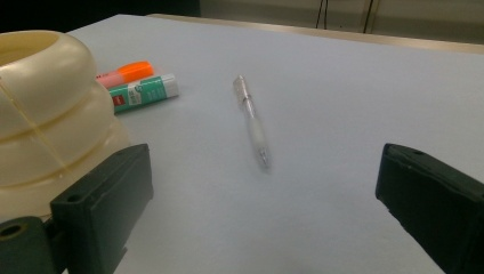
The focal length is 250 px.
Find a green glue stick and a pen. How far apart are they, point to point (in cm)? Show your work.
Green glue stick: pixel (148, 90), depth ≈ 26.2 cm
Pen: pixel (256, 131), depth ≈ 21.8 cm
Difference in the image plane ≈ 11.9 cm
Depth difference = 26.2 - 21.8 = 4.4 cm
Distance = √(difference in the image plane² + depth difference²) = √(11.9² + 4.4²) = 12.7 cm
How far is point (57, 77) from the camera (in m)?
0.135
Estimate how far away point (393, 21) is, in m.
1.252
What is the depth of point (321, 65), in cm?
31.5
